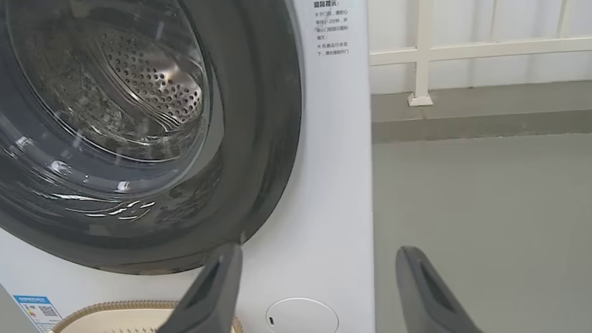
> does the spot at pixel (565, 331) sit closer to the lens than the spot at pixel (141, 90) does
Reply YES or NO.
NO
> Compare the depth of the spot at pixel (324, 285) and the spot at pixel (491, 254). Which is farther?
spot at pixel (491, 254)
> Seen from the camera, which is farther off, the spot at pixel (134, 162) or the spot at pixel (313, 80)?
spot at pixel (134, 162)
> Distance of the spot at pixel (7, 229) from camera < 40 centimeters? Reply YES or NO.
NO
